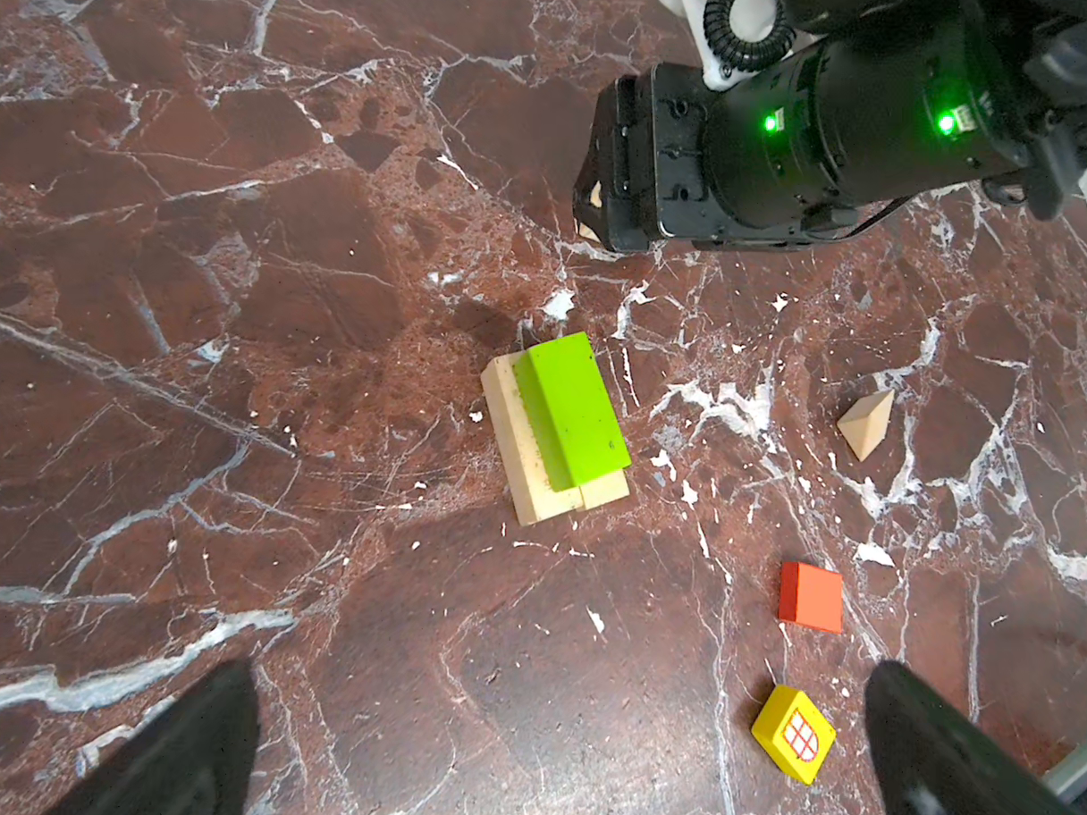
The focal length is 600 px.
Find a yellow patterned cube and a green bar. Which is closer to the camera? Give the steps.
Yellow patterned cube: pixel (795, 732), depth: about 30.5 cm
Green bar: pixel (568, 405), depth: about 26.5 cm
Comparison: 26.5 < 30.5
Closer to the camera: green bar
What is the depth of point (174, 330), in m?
0.272
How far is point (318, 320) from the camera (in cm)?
29.5
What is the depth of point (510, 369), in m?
0.292
